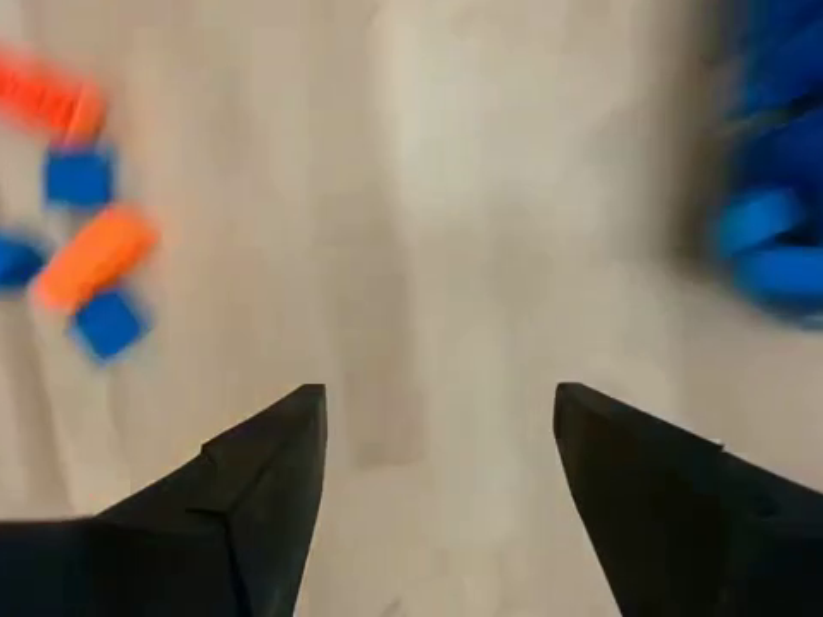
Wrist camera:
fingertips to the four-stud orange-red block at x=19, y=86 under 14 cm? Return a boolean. False
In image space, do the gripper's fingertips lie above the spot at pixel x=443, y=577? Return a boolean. True.
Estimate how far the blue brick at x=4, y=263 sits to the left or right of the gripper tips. Left by 22.6 cm.
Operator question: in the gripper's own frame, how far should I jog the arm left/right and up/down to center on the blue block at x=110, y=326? Left by 17.3 cm; down by 6.2 cm.
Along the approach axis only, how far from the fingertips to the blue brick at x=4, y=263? 19.4 cm.
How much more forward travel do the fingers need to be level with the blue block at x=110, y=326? 19.2 cm.
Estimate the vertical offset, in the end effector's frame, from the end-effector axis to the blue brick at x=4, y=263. Down by 2.5 cm.
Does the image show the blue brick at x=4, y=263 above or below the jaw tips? Above.
